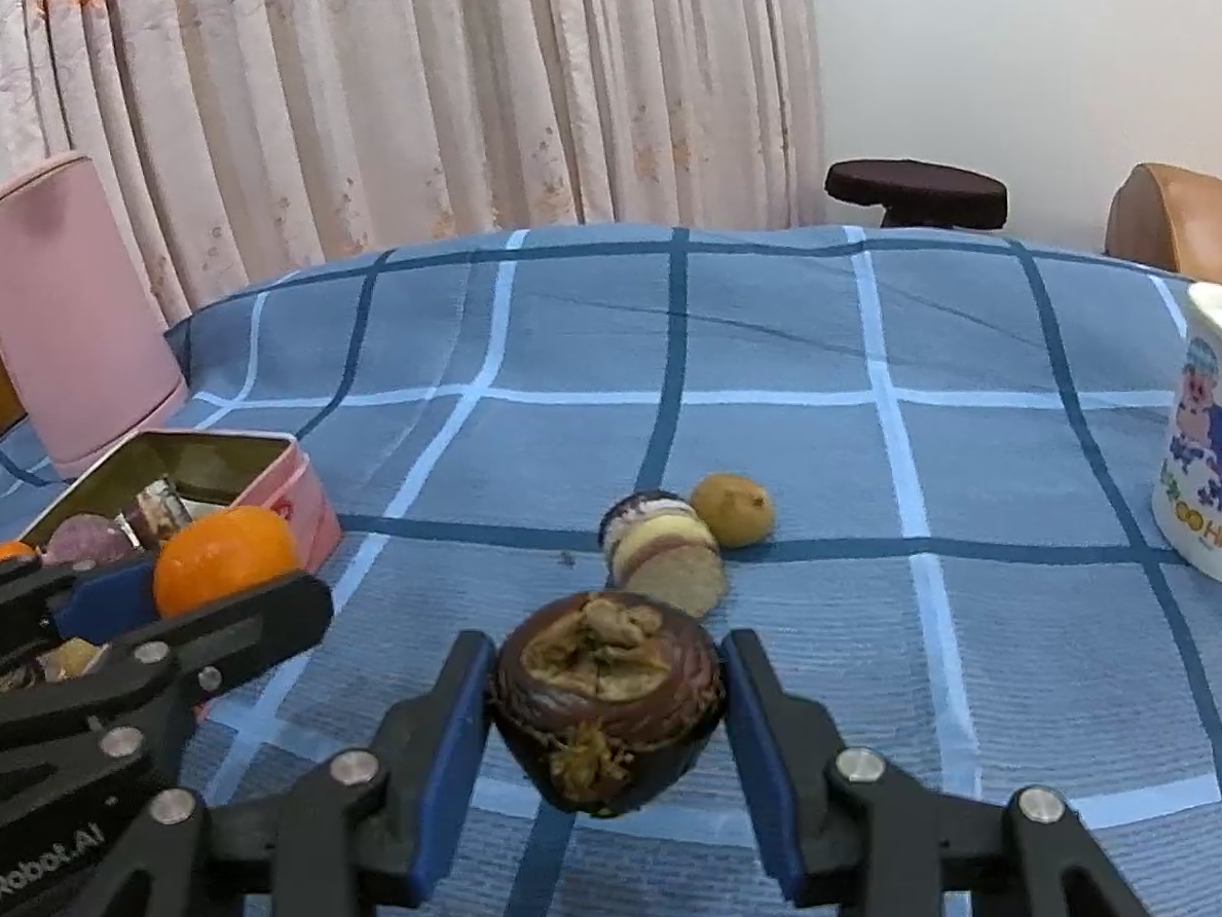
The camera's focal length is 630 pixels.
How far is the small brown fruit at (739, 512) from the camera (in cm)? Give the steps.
Actual size ≈ 2.8 cm
Endpoints: (710, 475), (760, 540)
Size in pixels = √((760 - 710)² + (540 - 475)²) = 82 px
Depth = focal length · actual size / size in pixels = 630 · 2.8 / 82 = 21.5 cm
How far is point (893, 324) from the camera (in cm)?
29.7
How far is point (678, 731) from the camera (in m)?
0.10
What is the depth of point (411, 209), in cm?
117.1
